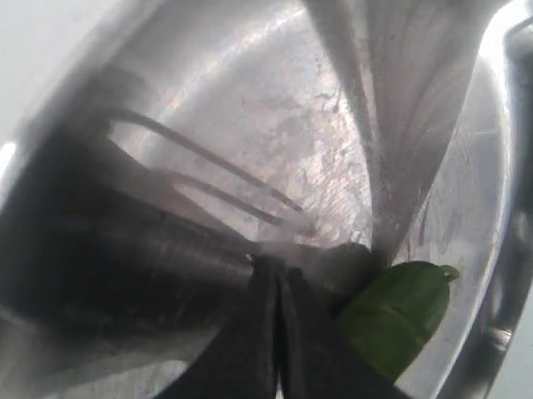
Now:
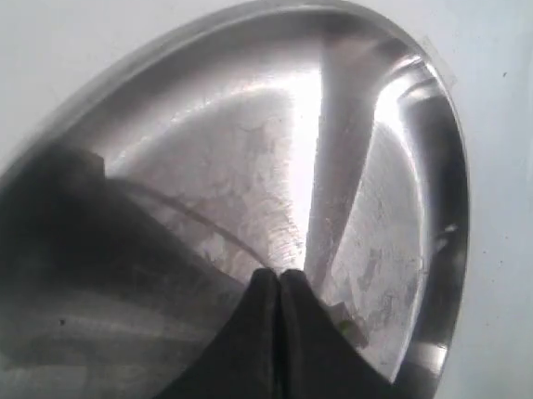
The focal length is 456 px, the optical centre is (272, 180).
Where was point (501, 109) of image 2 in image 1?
out of view
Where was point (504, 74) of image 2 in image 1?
out of view
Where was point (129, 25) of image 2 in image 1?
out of view
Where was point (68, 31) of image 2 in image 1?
out of view
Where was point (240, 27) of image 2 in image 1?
out of view
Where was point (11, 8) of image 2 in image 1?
out of view
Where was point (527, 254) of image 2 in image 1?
out of view
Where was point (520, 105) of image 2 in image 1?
out of view
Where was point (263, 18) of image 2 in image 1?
out of view
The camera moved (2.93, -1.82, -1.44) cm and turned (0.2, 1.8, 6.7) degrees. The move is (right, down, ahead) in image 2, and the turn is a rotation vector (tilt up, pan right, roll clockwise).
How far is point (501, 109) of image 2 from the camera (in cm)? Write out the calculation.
Same point in image 1: out of view, so can't triangulate
Estimated depth ≈ 28.6 cm
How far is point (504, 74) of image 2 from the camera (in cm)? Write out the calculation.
Same point in image 1: out of view, so can't triangulate
Estimated depth ≈ 27.7 cm
